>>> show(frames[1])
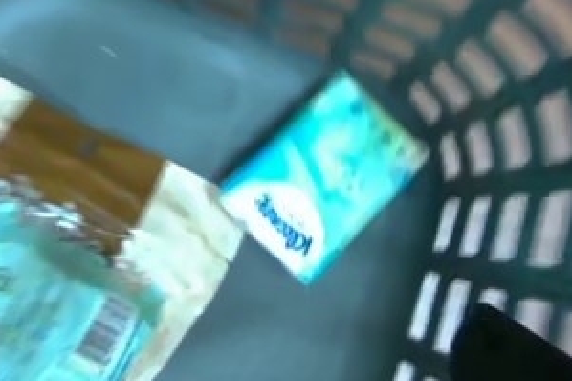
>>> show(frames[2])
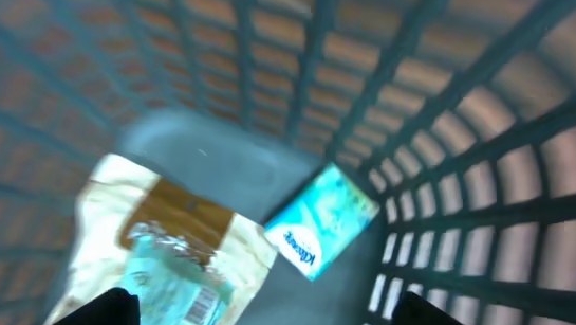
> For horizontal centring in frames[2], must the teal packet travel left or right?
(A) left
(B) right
(B) right
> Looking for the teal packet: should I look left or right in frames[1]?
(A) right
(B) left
(B) left
